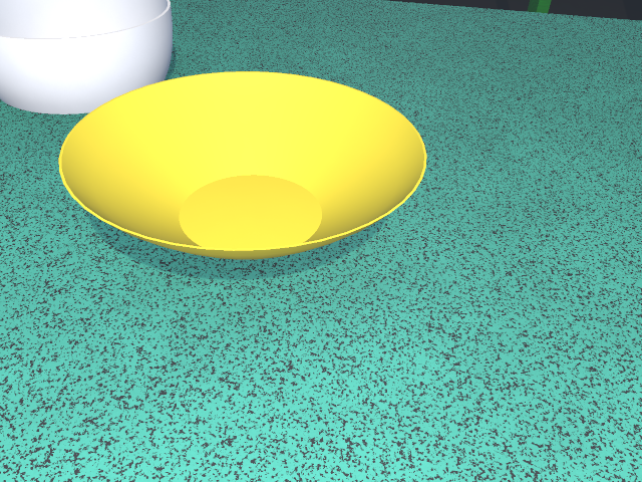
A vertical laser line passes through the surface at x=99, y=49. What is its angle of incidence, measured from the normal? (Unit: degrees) Roughly 89°
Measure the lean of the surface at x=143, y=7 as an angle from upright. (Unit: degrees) Roughly 3°
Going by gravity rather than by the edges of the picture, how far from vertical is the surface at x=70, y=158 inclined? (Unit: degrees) Roughly 37°
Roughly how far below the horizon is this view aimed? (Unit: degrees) Roughly 38°
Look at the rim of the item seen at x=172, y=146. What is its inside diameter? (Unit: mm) Roughly 171 millimetres
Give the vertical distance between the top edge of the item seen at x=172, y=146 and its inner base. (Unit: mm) Roughly 43 millimetres
